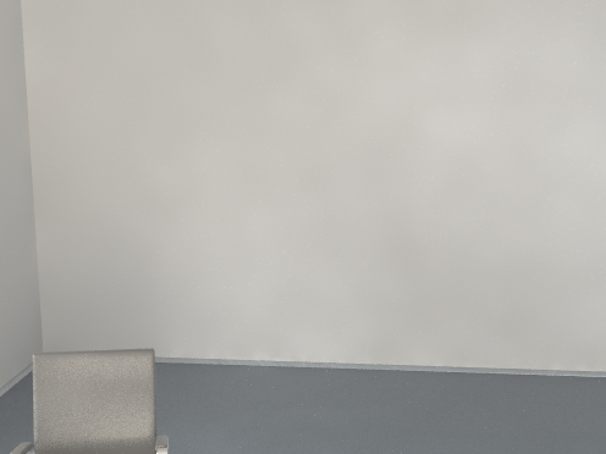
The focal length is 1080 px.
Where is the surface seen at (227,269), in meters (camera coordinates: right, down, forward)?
(-0.52, 0.30, 7.66)

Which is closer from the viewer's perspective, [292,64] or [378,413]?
[378,413]

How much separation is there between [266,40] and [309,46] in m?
0.29

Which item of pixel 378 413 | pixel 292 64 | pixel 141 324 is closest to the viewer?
pixel 378 413

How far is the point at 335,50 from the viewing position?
23.9 ft

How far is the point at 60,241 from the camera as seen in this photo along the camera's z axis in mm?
7776

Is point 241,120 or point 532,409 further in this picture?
point 241,120

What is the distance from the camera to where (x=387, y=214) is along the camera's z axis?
7.44m

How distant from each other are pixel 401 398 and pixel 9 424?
2.43m

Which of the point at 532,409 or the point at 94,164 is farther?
the point at 94,164

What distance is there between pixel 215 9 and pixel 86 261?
1979 mm

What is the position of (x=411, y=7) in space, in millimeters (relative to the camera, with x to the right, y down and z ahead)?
(712, -1433, 7168)

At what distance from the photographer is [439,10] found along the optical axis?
7146mm

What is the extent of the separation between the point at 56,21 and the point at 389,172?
7.95 ft

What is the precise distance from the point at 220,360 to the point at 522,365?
2146mm

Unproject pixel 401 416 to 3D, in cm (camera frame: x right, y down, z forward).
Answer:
(61, 118, 668)

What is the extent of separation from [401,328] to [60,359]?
350cm

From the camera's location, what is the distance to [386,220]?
24.4 ft

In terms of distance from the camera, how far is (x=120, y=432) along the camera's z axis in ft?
14.7

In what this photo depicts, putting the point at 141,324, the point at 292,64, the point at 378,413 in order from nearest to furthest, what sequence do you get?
the point at 378,413, the point at 292,64, the point at 141,324

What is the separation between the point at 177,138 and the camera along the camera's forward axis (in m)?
7.53

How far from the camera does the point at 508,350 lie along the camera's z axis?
750cm

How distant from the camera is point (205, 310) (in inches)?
304
